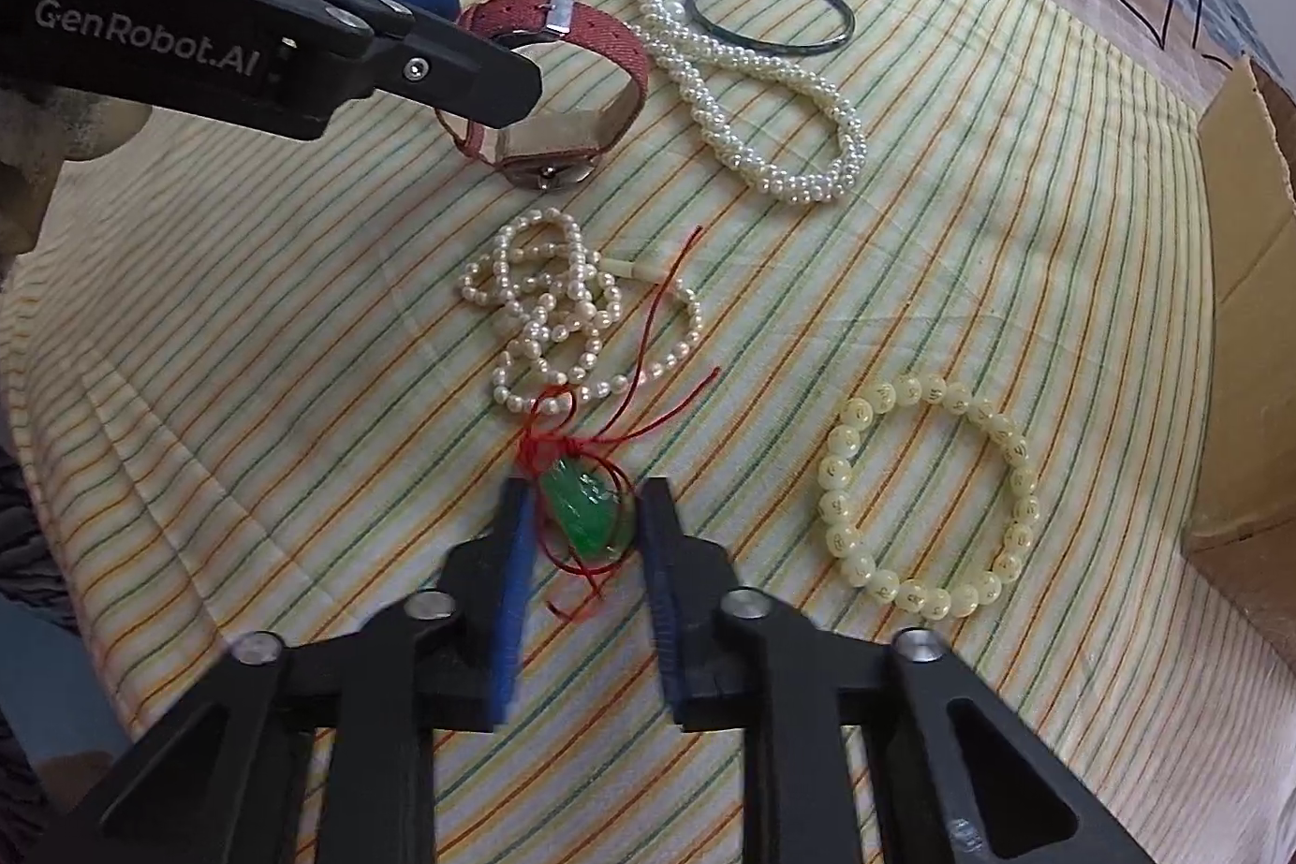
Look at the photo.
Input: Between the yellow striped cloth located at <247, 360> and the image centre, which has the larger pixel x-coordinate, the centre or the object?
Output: the centre
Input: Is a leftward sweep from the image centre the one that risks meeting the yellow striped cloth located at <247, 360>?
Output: yes
